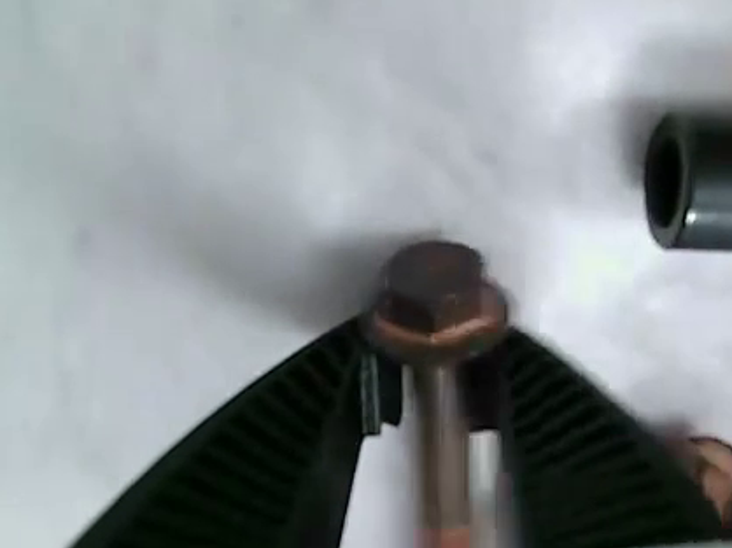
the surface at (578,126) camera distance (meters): 0.12
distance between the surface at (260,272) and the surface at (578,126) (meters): 0.06
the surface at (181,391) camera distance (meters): 0.15
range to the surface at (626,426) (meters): 0.10
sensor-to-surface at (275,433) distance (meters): 0.11
